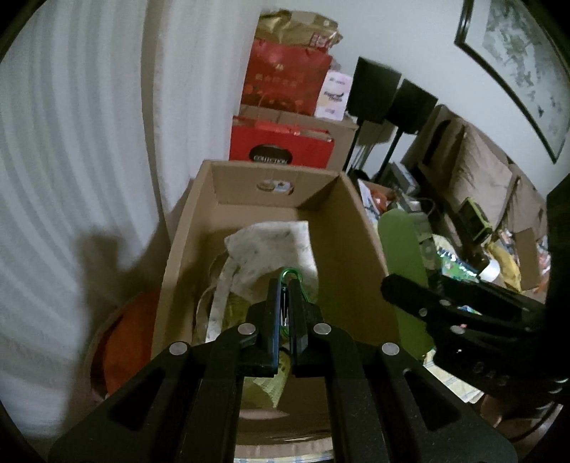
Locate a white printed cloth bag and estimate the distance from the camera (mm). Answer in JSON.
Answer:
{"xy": [271, 249], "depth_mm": 220}

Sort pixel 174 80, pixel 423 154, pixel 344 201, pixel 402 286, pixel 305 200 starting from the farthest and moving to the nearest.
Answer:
pixel 423 154
pixel 305 200
pixel 344 201
pixel 174 80
pixel 402 286

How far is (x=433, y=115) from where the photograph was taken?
84.5 centimetres

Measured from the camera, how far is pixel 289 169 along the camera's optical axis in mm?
339

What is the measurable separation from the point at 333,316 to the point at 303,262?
9.2cm

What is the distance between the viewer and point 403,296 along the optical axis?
0.379 ft

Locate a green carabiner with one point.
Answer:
(293, 275)

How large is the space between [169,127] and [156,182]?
0.106 meters

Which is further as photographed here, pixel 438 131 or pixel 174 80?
pixel 438 131

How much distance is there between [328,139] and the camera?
55.8cm

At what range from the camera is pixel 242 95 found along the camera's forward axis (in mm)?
536

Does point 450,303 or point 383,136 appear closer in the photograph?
point 450,303

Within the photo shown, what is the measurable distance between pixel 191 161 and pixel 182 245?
7.01 inches

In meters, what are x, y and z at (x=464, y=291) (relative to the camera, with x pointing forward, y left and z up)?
(0.118, -0.136, -0.046)

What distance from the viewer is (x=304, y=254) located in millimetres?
256

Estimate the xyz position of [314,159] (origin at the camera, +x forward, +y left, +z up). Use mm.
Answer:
(592, -89, 195)

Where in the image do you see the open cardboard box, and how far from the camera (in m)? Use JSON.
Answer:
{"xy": [341, 228], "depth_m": 0.336}

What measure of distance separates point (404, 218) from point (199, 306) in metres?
0.213

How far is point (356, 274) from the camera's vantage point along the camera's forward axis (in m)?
0.281

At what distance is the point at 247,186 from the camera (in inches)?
14.11
